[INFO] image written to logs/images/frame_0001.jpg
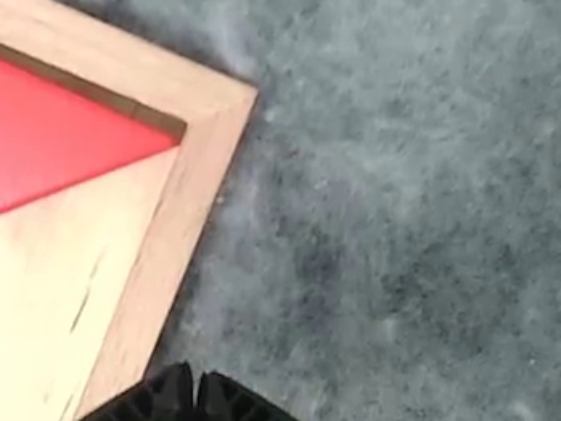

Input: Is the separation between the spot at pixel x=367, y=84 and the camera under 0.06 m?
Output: No
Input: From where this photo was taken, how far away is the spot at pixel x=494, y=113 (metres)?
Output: 0.152 m
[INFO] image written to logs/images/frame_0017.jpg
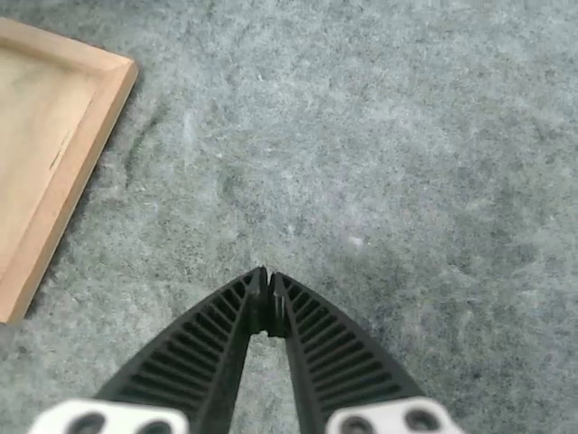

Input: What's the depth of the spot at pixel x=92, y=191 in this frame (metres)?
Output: 0.181 m
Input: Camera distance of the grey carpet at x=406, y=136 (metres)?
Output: 0.198 m
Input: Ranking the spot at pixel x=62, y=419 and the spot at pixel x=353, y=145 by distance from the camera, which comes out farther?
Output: The spot at pixel x=353, y=145
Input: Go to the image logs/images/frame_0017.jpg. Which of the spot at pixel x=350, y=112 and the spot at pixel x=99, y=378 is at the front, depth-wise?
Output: The spot at pixel x=99, y=378
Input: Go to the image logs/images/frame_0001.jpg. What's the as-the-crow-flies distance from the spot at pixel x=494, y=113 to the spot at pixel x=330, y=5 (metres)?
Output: 0.040 m
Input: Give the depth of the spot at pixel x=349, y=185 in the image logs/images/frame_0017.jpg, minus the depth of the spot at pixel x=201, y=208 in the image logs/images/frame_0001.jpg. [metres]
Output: 0.049 m
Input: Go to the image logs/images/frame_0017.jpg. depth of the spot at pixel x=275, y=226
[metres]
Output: 0.183 m
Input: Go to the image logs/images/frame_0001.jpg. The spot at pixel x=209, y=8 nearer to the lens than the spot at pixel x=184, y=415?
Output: No
